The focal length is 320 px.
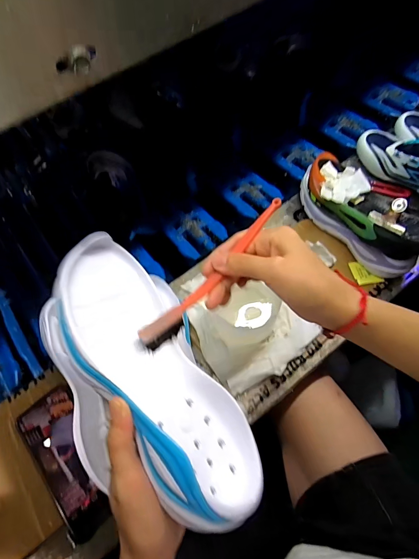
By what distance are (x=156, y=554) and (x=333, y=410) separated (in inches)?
12.82

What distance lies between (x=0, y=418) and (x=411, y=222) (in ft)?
2.104

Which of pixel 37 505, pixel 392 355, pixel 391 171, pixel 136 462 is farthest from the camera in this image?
pixel 391 171

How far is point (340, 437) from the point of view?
0.442 meters

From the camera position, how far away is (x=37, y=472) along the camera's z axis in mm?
398

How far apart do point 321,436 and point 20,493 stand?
393mm

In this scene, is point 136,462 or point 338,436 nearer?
point 136,462

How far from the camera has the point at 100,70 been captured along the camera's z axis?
26.8cm

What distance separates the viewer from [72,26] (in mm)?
236

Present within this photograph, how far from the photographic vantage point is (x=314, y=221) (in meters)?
0.544

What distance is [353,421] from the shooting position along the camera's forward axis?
1.505 feet

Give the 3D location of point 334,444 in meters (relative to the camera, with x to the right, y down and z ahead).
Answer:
(0.171, 0.226, 0.441)

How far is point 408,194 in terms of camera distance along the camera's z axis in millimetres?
558

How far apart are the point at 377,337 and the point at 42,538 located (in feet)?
1.409

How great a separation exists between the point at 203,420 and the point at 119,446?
0.070m

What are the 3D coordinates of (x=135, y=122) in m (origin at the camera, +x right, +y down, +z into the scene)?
(-0.168, -0.359, 0.735)

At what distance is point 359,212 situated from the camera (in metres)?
0.460

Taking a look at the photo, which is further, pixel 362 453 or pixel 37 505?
pixel 362 453

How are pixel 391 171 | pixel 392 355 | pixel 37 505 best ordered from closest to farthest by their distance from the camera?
pixel 392 355
pixel 37 505
pixel 391 171

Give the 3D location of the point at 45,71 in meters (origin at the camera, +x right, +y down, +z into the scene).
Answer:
(-0.123, -0.156, 0.241)

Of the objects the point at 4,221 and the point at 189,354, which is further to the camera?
the point at 4,221

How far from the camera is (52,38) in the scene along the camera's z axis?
0.759ft

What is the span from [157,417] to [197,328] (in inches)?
9.58
